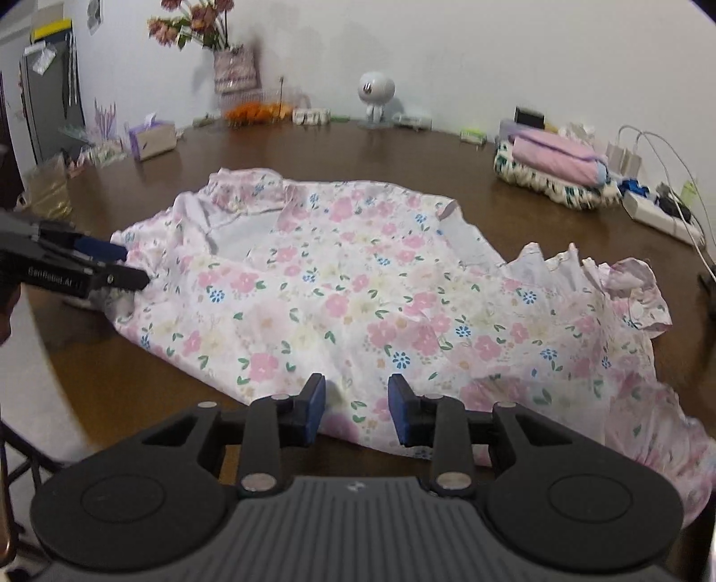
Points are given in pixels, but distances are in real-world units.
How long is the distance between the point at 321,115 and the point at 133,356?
0.704 meters

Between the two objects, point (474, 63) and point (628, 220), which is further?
point (474, 63)

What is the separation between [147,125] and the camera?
21.90 inches

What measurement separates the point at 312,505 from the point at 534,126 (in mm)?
679

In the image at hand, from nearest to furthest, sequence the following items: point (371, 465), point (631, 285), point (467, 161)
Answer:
point (371, 465) < point (631, 285) < point (467, 161)

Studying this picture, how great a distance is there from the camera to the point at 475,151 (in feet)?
1.749

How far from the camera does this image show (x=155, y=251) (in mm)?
243

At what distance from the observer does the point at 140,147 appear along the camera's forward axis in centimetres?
55.0

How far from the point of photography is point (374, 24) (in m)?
0.572

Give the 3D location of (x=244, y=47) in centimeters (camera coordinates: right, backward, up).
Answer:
(-34.2, -70.9, 76.3)

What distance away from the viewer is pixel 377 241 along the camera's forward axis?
236mm

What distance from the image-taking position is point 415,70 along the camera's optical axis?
606 millimetres

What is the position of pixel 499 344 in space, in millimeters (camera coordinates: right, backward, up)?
(68, -155, -18)

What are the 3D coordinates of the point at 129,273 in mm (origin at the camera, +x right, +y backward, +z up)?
(-176, -208, 27)

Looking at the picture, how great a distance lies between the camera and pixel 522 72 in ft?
1.597

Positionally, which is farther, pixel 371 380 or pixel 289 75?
pixel 289 75

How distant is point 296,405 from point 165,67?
1654mm

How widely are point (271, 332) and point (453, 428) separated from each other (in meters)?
0.115

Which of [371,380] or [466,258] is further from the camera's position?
[466,258]

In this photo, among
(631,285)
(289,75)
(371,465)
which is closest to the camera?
(371,465)

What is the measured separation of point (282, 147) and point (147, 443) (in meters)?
0.569

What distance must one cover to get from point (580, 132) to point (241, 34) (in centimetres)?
100.0

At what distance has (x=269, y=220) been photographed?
0.260 meters
